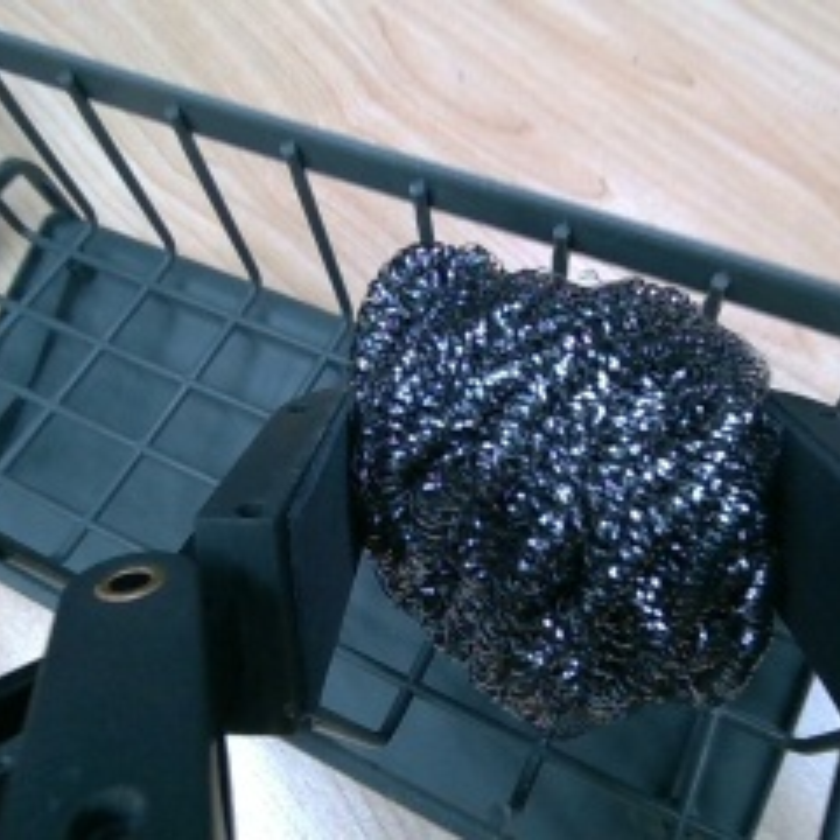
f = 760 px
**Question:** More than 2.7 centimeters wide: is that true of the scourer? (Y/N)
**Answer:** Y

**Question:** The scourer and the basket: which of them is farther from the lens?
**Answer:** basket

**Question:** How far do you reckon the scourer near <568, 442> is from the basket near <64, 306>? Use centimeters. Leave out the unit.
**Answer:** 17.8

